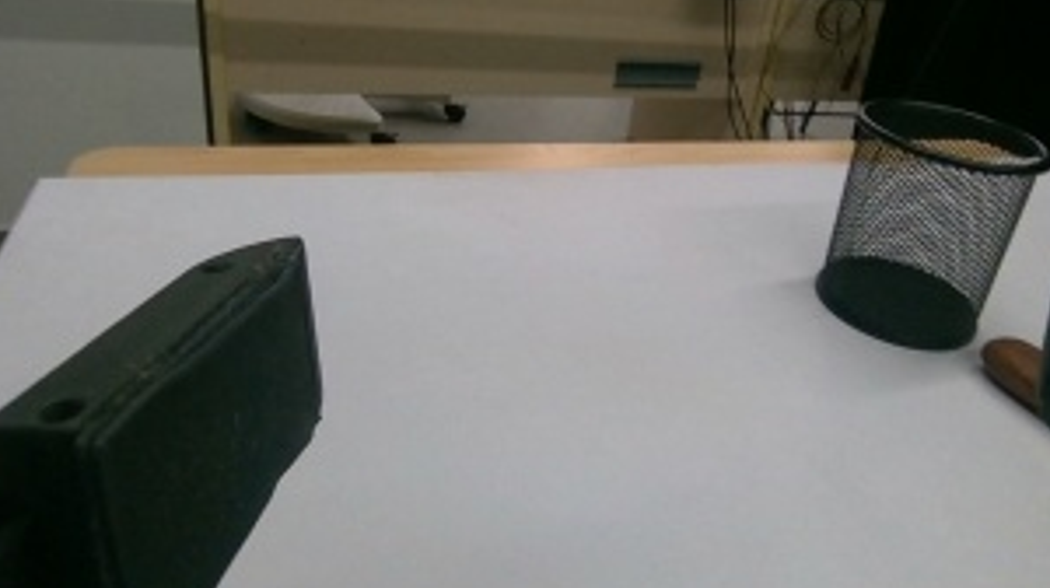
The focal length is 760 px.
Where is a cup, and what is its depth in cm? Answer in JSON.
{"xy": [925, 222], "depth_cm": 33.9}
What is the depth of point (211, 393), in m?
0.069
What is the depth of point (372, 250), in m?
0.368
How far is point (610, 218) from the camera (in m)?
0.441
